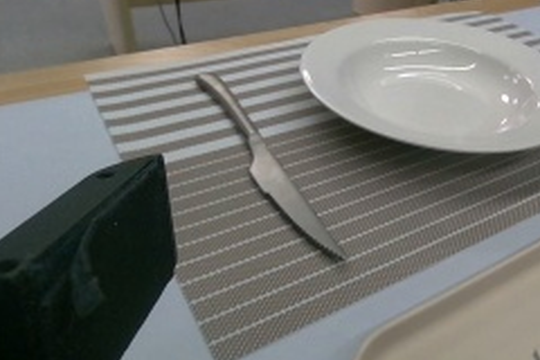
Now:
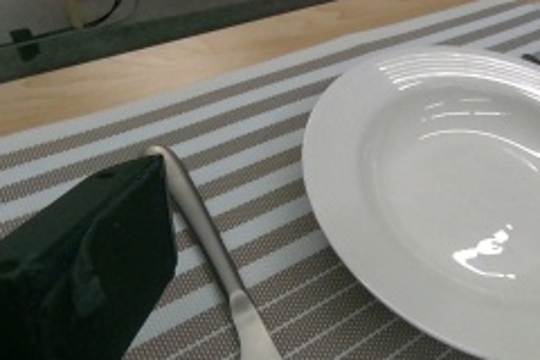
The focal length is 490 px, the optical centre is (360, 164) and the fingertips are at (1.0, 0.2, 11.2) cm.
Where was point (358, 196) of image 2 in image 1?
[335, 85]
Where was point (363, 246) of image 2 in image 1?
[344, 106]
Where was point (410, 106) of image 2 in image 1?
[375, 51]
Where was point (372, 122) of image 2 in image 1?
[348, 58]
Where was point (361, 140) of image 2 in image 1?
[341, 65]
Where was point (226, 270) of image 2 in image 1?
[249, 129]
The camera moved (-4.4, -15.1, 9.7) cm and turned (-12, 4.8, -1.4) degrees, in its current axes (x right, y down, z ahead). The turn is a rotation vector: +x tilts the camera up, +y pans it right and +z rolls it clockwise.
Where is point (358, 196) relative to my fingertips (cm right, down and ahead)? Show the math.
In image 1: (335, 85)
Lens distortion: small
Corrected for the turn = (335, 85) rotated by (12, -4.8, 1.4) degrees = (294, -28)
Shift in y = -28 - 196 = -224 px
Pixels from centre = -28 - 164 = -192 px
Depth = (focal length * move down - pixels from centre * move ahead) / shift = (490 * (-15.1) - (-192) * 9.7) / (-224) = (-7399 - (-1862.4)) / (-224) = -5536.6 / (-224) = 24.7 cm
Right of the camera = (x - centre x) * depth / focal length = (358 - 360) * 24.7 / 490 = -0.1 cm
Down from the camera = (y - centre y) * depth / focal length = (196 - 164) * 24.7 / 490 = 1.6 cm
From the fingertips = (right, down, depth) - fingertips = (-0.1, 1.6, 24.7) - (1.0, 0.2, 11.2) = (-1.1, 1.4, 13.5) cm
Between the fingers? no
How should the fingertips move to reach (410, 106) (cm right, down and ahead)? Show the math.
In image 1: (375, 51)
Lens distortion: small
Corrected for the turn = (375, 51) rotated by (12, -4.8, 1.4) degrees = (338, -65)
Shift in y = -65 - 106 = -171 px
Pixels from centre = -65 - 164 = -229 px
Depth = (focal length * move down - pixels from centre * move ahead) / shift = (490 * (-15.1) - (-229) * 9.7) / (-171) = (-7399 - (-2221.3)) / (-171) = -5177.7 / (-171) = 30.3 cm
Right of the camera = (x - centre x) * depth / focal length = (410 - 360) * 30.3 / 490 = 3.1 cm
Down from the camera = (y - centre y) * depth / focal length = (106 - 164) * 30.3 / 490 = -3.6 cm
From the fingertips = (right, down, depth) - fingertips = (3.1, -3.6, 30.3) - (1.0, 0.2, 11.2) = (2.1, -3.8, 19.1) cm
Between the fingers? no
